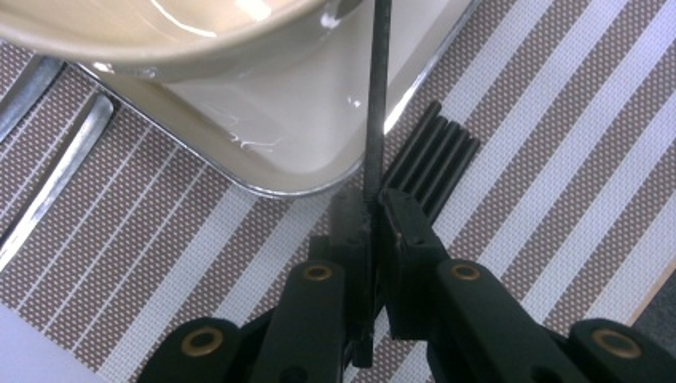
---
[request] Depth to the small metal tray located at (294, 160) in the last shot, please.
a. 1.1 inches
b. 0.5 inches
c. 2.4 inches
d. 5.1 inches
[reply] d
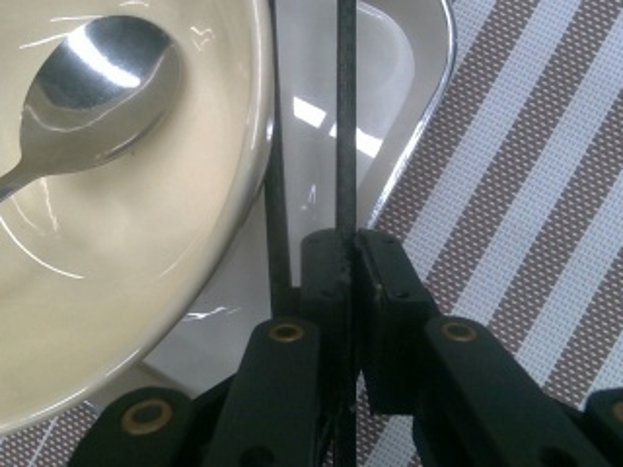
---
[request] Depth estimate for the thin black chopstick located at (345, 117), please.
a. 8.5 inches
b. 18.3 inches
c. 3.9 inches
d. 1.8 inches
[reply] c
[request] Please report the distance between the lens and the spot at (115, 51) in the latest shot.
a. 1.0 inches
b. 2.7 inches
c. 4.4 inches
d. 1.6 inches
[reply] c
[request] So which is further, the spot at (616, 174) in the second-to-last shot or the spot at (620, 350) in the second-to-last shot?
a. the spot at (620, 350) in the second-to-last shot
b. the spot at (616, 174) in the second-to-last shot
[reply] b
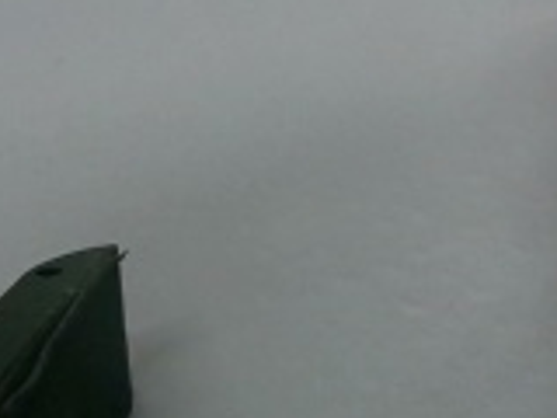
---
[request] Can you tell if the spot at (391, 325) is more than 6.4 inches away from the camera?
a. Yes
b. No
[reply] b
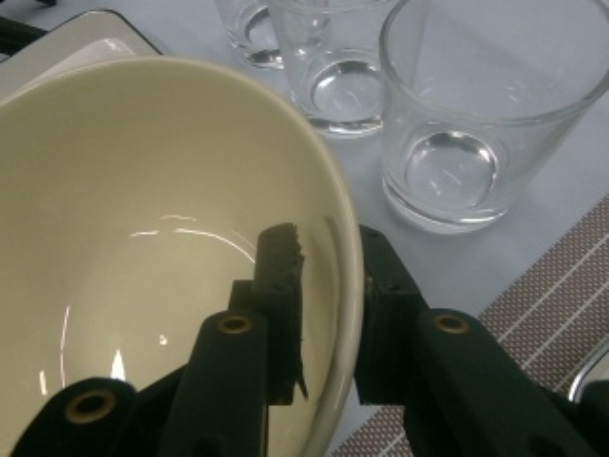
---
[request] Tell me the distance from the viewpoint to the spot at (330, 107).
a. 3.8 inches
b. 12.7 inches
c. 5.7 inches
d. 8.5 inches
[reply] d
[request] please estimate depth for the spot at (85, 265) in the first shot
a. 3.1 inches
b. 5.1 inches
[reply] b
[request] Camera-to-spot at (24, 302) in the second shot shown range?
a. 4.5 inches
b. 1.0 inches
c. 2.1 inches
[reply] a
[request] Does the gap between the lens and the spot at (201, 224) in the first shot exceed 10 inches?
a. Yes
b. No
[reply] b
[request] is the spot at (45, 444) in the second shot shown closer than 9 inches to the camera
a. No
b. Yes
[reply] b
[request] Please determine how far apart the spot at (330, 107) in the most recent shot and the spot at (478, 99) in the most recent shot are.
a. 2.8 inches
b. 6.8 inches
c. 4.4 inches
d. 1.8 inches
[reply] a
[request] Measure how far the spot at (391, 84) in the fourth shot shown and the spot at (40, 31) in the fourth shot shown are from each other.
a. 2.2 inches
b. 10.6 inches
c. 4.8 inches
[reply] b
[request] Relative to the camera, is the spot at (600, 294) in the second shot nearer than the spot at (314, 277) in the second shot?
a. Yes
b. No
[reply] b
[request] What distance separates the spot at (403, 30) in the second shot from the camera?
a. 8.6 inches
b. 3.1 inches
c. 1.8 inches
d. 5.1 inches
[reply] d
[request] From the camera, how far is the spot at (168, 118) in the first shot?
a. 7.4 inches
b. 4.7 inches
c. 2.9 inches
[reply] b
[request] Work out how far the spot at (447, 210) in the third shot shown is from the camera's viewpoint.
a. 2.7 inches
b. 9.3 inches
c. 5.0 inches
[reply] c
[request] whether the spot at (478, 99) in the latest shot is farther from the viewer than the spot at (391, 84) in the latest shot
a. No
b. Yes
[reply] b
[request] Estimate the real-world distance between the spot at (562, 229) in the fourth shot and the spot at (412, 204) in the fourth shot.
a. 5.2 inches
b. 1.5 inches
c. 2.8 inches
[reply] c
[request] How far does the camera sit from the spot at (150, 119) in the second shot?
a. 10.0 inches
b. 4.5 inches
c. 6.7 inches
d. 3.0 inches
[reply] b
